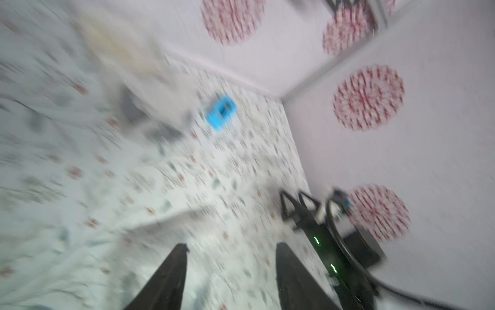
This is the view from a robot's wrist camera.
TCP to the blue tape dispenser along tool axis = 15.8 inches
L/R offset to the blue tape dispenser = 2.2 inches left
